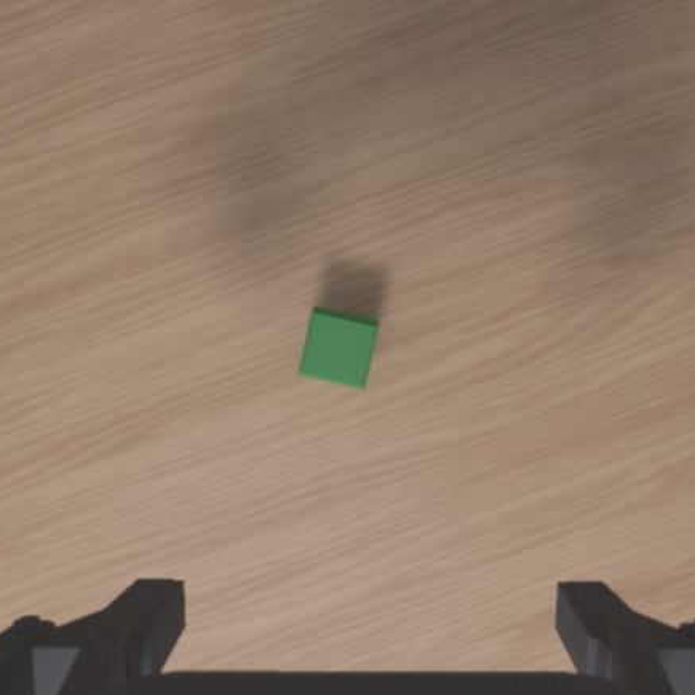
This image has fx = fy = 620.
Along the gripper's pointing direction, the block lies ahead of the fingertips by 70 mm.
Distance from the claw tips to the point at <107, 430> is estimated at 135 mm.
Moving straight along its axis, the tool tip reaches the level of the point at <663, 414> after 93 mm.
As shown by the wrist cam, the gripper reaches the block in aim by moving up.
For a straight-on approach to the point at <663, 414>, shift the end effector 109 mm right and 23 mm up.
